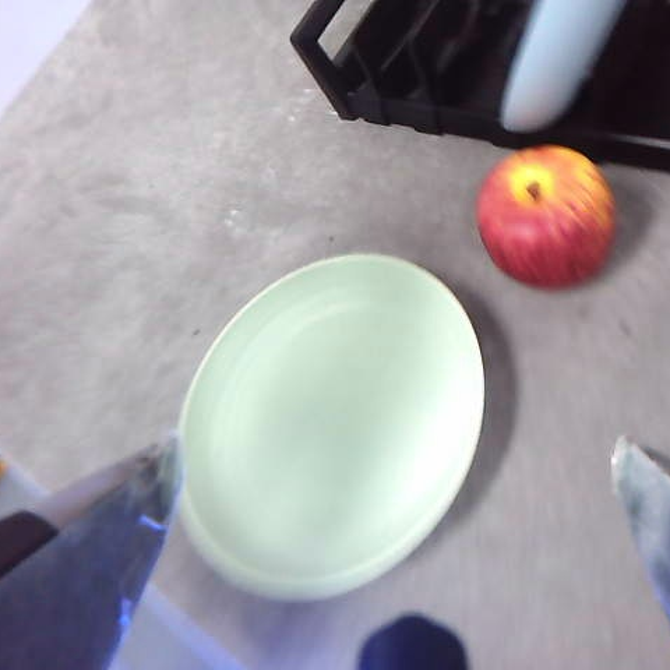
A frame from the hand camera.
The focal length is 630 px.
Prompt: How far to the side of the end effector does the plate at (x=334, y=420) lie, in centimetres? Number only. Positive means right.
Response: -4.2

Prompt: Measure the sideways offset of the apple from the jaws. Report lengths in centimetres. Number only. Positive means right.
Response: 7.2

Prompt: The apple: still ahead of the fingertips after they advance 10 cm in the direction they face? Reply YES or NO.
Response: YES.

